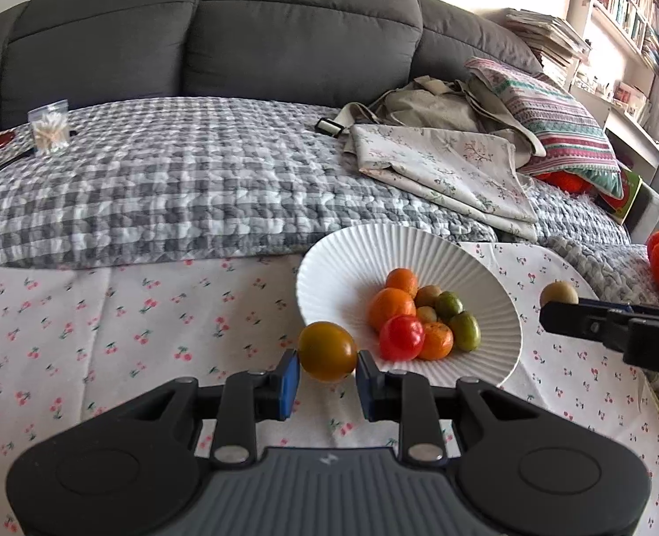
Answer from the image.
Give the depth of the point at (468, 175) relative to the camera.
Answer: About 51 centimetres.
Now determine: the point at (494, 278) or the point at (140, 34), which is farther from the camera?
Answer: The point at (140, 34).
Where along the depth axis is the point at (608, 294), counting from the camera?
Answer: About 35 centimetres.
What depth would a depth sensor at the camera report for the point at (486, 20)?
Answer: About 78 centimetres.
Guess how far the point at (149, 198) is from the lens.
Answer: About 31 centimetres.
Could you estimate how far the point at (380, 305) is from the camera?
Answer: About 28 centimetres.
